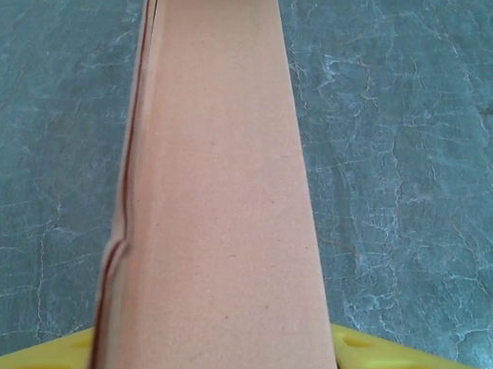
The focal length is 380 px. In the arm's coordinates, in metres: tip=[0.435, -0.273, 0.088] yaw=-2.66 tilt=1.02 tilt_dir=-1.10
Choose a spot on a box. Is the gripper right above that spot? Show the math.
Box: pixel (219, 210)
Where the gripper would land: (218, 339)
Offset right in the picture ≈ 0.000 m
Offset up in the picture ≈ 0.022 m
Picture right, in the arm's axes = (cos(yaw), sin(yaw)) = (cos(-2.66), sin(-2.66)) = (-0.886, -0.463)
Picture up, in the arm's axes = (-sin(yaw), cos(yaw)) = (0.463, -0.886)
Move = offset right · picture right + offset up · picture up = 0.000 · (-0.886, -0.463) + 0.022 · (0.463, -0.886) = (0.010, -0.019) m
New position = tip + move = (0.435, -0.273) + (0.010, -0.019) = (0.445, -0.292) m
Distance to move = √(0.010² + (-0.019)²) = 0.021 m
Lined up (within 0.02 m)? 0.021 ≥ 0.02, so no
